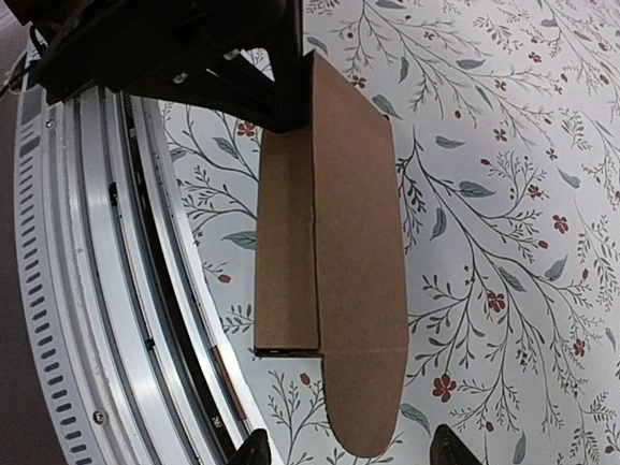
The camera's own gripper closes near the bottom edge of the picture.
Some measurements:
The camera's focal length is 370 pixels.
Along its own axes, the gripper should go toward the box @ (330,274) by 0.005 meters left and 0.037 meters up.
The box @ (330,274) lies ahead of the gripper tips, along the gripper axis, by 0.033 meters.
